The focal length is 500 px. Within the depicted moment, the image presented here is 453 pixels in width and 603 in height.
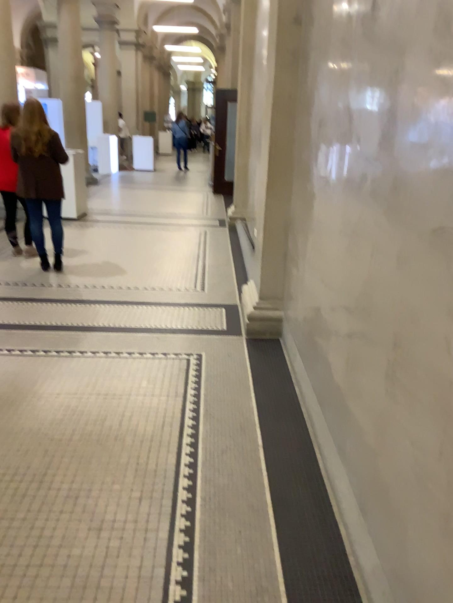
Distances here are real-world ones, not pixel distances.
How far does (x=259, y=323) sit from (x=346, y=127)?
78.9 inches

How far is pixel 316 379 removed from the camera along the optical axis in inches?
97.6

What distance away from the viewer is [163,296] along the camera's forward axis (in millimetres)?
4523

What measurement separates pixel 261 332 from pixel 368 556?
87.4 inches

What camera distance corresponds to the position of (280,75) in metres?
3.24

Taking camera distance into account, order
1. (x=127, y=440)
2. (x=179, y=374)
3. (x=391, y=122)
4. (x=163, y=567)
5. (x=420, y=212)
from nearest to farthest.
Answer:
(x=420, y=212), (x=391, y=122), (x=163, y=567), (x=127, y=440), (x=179, y=374)

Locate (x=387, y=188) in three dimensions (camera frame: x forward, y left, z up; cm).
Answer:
(158, -50, 35)

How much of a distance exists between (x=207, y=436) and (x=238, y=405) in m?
0.35

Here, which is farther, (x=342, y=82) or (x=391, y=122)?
(x=342, y=82)

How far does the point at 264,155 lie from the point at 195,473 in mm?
2184

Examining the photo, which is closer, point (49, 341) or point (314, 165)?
point (314, 165)

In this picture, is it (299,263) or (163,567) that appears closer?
(163,567)

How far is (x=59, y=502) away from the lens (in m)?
2.10

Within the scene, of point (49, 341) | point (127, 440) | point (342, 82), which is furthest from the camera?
point (49, 341)

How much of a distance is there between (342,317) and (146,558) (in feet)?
3.88

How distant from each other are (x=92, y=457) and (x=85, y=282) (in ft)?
8.98

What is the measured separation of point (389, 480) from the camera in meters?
1.50

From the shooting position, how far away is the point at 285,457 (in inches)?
96.0

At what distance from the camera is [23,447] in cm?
243

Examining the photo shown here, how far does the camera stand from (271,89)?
3.33 metres

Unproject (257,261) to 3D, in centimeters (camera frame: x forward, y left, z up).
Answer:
(376, -22, 29)

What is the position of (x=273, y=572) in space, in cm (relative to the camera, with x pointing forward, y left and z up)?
(181, -17, -98)

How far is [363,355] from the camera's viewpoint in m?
1.78
